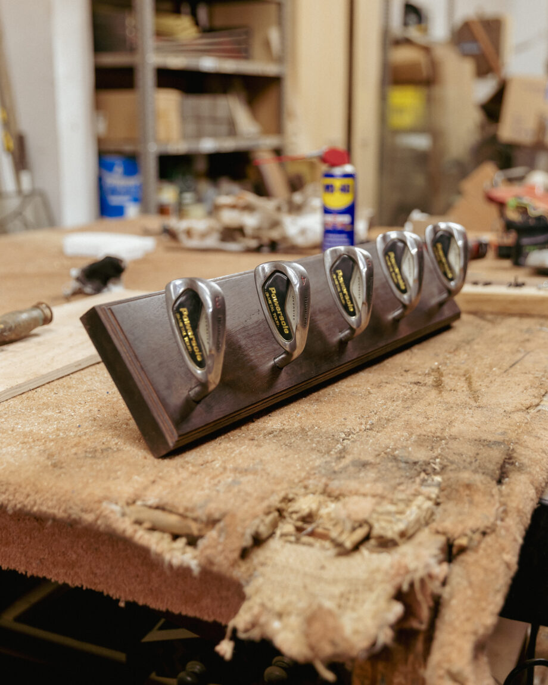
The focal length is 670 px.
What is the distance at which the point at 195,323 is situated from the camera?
59 cm

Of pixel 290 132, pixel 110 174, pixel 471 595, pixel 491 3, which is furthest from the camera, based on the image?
pixel 491 3

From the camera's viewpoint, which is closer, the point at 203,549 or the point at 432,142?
the point at 203,549

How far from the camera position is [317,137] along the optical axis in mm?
4594

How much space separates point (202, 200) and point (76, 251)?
88.2 inches

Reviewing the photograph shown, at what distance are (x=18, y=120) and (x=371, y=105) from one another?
2.67 meters

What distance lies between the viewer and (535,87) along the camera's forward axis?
4117mm

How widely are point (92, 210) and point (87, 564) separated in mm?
3154

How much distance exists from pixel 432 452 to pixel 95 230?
5.75 feet

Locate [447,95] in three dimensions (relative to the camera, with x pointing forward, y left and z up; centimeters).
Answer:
(494, -128, 182)

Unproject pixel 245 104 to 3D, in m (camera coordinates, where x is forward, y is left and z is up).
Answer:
(4.18, 0.18, 1.48)

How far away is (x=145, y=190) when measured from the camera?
10.9 ft

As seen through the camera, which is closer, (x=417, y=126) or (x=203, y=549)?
(x=203, y=549)

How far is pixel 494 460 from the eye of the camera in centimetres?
58

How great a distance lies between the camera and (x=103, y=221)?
2.40 m

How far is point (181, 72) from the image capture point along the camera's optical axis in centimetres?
402

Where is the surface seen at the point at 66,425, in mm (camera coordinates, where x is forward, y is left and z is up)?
(656, 203, -81)

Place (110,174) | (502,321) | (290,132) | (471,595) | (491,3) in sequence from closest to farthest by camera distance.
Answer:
(471,595)
(502,321)
(110,174)
(290,132)
(491,3)

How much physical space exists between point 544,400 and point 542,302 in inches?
17.5

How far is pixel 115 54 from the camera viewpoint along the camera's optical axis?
3.23 meters

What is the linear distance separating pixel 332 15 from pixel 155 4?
130 cm

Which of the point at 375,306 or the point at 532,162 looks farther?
the point at 532,162

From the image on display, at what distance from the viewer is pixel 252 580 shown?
454 mm
